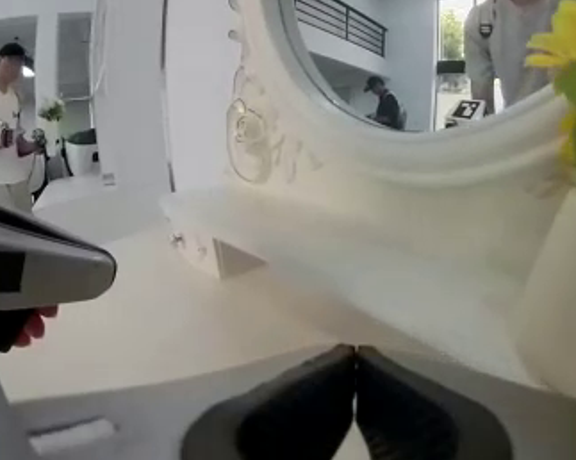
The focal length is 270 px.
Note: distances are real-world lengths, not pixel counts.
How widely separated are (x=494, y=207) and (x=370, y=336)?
0.163 m

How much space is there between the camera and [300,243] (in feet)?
0.800

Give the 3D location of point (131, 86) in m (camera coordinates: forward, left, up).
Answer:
(1.037, 0.696, 0.589)

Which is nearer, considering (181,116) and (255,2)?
(255,2)

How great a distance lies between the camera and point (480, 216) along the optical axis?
0.181 metres

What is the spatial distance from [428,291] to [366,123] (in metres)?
0.189

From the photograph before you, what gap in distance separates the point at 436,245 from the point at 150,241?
0.500 metres

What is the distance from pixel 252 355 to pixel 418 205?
0.206 m

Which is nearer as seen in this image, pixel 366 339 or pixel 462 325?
pixel 462 325

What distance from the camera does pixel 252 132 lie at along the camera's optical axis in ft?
1.288

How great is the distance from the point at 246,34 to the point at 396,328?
1.378ft

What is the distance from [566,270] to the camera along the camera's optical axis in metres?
0.067

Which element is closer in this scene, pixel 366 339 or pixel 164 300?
pixel 366 339

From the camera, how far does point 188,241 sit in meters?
0.391

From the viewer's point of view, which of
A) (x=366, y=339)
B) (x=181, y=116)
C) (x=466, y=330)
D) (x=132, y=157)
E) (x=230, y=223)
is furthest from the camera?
(x=132, y=157)

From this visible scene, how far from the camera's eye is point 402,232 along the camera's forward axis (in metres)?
0.244

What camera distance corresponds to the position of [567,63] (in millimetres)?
66

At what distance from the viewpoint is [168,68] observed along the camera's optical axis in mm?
1006

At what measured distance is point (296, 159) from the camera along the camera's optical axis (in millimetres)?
350

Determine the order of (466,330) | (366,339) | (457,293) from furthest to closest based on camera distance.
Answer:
(366,339)
(457,293)
(466,330)

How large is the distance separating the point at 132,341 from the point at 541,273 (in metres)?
0.340

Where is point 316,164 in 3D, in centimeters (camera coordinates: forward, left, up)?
(32.4, -3.3, 8.0)

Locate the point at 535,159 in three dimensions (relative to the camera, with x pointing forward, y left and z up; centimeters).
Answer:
(12.8, -16.5, 4.8)
